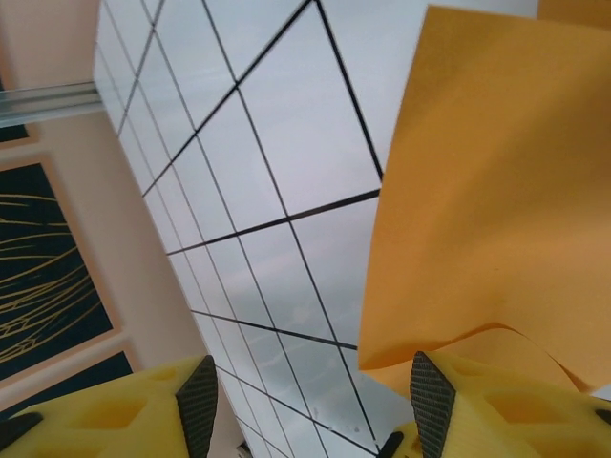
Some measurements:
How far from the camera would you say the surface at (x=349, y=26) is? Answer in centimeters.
16.9
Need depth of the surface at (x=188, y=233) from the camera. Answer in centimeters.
47.8
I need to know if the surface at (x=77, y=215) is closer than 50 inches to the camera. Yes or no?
yes
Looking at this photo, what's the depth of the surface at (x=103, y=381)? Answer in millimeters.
639
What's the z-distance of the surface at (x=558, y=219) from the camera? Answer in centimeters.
12.4
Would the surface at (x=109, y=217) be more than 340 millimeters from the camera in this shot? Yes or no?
yes
